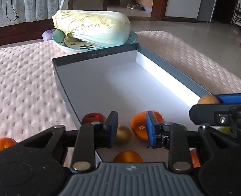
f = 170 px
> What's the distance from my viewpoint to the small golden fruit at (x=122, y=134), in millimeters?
Looking through the camera, the small golden fruit at (x=122, y=134) is about 182 mm away.
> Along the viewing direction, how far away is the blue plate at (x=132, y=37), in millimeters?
The blue plate at (x=132, y=37) appears at a camera distance of 383 mm.
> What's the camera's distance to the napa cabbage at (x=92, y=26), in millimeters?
The depth of the napa cabbage at (x=92, y=26) is 337 mm.
